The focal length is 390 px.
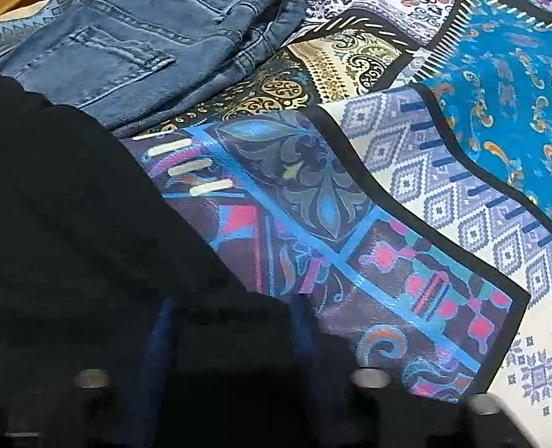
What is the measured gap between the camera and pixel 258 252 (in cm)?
12.5

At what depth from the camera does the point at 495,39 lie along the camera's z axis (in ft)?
0.813

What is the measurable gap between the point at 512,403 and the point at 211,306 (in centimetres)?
11.1

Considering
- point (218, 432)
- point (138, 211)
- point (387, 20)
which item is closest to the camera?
point (218, 432)

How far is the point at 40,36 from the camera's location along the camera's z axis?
0.863 ft

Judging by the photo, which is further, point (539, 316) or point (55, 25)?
point (55, 25)

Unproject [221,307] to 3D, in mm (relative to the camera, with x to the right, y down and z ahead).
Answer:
(-15, 23, 105)

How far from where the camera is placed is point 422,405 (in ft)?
0.229

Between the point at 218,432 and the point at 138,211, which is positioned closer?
the point at 218,432

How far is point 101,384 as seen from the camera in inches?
2.78

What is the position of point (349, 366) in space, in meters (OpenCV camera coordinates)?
(0.018, 0.034, 0.086)

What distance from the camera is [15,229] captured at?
0.334 feet

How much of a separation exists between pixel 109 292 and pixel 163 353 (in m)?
0.028

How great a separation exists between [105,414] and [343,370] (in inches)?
2.09

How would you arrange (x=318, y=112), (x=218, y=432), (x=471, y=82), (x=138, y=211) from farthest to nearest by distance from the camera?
(x=471, y=82) → (x=318, y=112) → (x=138, y=211) → (x=218, y=432)

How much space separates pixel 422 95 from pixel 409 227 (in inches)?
2.24

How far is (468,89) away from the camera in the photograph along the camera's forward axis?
6.30 inches

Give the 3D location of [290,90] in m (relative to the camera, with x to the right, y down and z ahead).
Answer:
(0.008, -0.064, 0.178)

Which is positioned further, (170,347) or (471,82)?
(471,82)

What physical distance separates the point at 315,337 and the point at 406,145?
90 mm

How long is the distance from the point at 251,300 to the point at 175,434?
0.043 meters

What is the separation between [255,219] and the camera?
0.127 metres

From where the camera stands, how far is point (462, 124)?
6.28 inches
